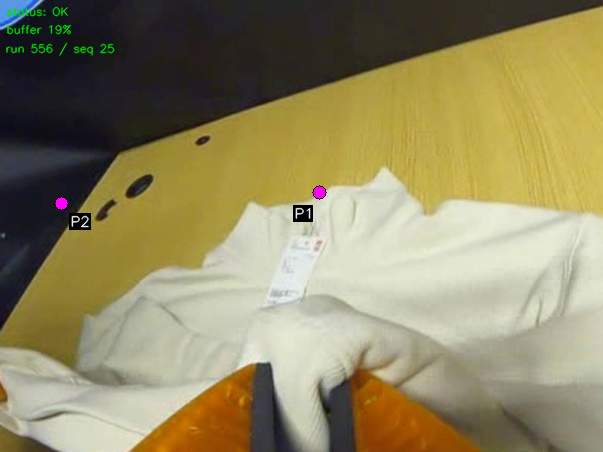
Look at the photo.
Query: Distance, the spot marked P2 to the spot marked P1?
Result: Approx. 491 mm.
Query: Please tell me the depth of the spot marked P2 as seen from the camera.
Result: Approx. 755 mm.
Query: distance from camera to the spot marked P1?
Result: Approx. 506 mm.
